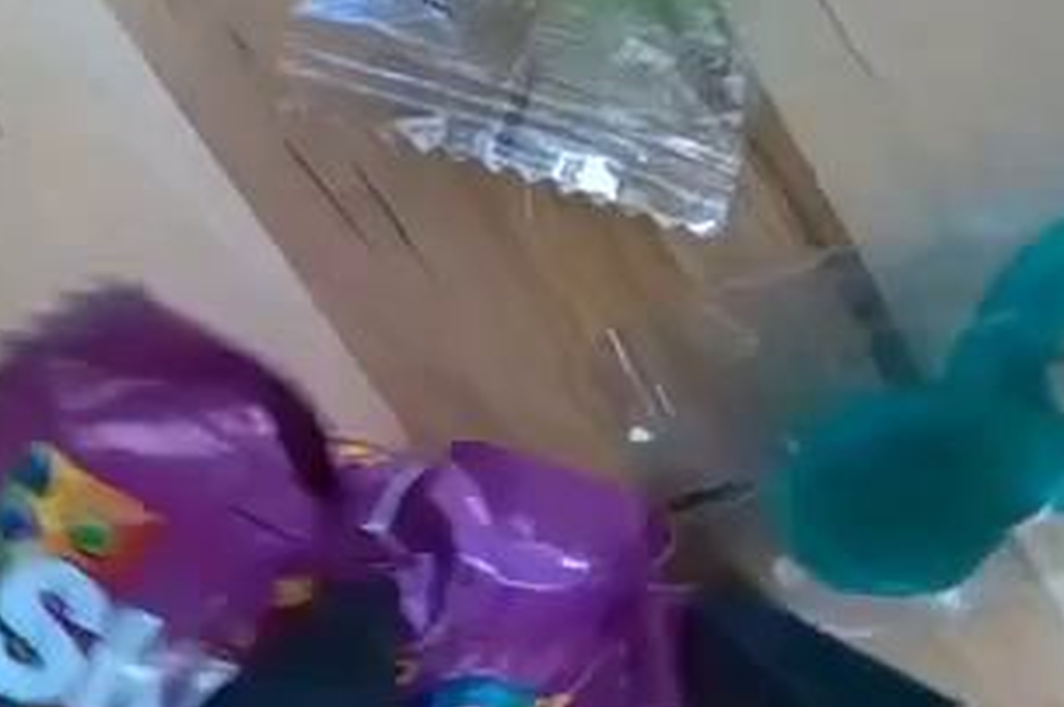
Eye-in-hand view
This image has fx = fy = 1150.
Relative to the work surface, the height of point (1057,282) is 0.0 centimetres.
